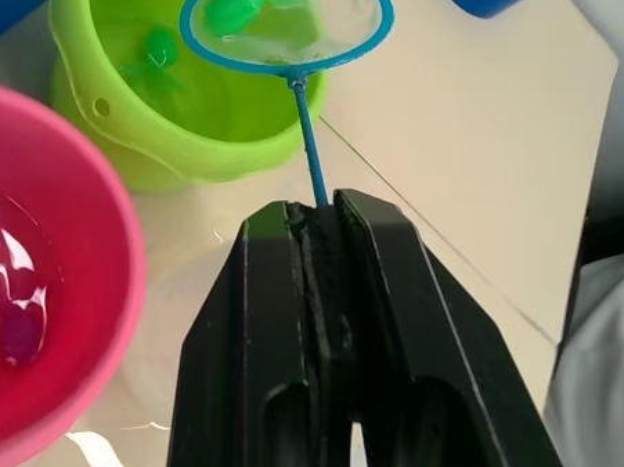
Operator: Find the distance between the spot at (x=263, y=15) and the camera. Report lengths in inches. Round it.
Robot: 8 in
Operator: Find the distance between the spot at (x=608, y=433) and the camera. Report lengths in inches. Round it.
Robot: 25 in
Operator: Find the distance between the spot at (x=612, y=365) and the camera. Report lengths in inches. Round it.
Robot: 25 in
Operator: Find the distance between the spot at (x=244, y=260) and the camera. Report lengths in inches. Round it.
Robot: 3 in
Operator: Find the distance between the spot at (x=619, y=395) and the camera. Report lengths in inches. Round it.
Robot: 25 in
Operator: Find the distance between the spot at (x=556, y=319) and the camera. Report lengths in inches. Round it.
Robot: 20 in
